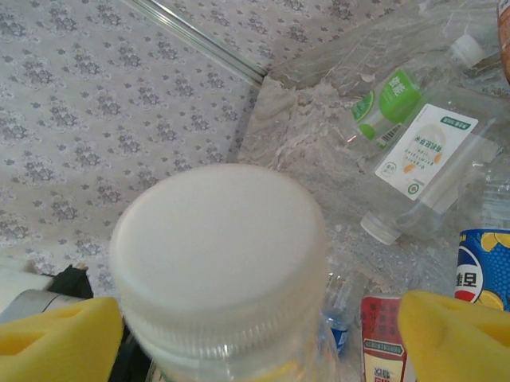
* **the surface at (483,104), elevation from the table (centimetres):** 5.0
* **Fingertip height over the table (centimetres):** 25.8
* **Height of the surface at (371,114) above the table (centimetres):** 5.5
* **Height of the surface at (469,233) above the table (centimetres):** 5.7
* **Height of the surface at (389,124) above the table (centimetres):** 4.0
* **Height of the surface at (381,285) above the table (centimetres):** 0.0
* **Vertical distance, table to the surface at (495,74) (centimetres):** 0.0
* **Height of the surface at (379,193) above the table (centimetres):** 5.0
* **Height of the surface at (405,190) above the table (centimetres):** 5.1
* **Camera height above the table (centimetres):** 31.9
